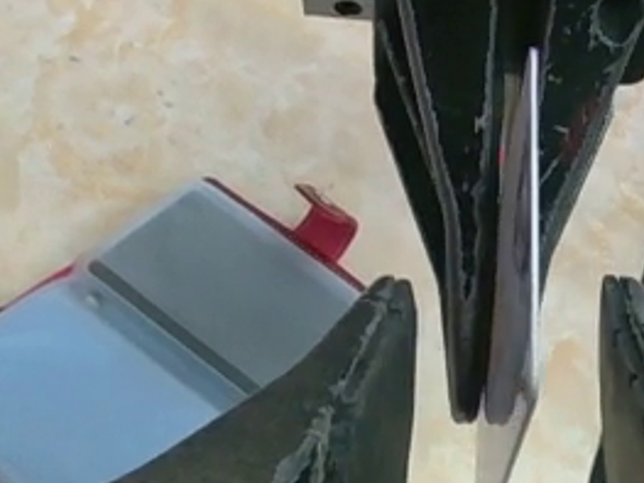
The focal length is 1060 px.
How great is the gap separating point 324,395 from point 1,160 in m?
0.333

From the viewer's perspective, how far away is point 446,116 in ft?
0.584

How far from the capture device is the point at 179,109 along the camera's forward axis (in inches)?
17.96

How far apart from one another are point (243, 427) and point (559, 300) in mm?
363

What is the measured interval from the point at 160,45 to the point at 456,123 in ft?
1.066

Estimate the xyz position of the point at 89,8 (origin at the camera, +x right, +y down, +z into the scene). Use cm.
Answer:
(-10.1, -10.4, 48.6)

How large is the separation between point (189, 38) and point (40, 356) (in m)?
0.196

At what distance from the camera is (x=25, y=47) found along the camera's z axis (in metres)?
0.455

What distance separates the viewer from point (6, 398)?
332 mm

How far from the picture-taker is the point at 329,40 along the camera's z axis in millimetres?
523

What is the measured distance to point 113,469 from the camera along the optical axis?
1.069 ft

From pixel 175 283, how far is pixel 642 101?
315 millimetres

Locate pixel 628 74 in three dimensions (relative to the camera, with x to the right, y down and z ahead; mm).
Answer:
(64, -35, 215)

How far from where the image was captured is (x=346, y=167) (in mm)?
461

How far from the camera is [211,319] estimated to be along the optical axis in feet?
1.209

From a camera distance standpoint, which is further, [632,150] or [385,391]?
[632,150]

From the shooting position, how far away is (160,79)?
0.466 meters

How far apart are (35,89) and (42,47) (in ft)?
0.089

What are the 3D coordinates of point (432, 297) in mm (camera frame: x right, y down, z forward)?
(45, 22, 423)
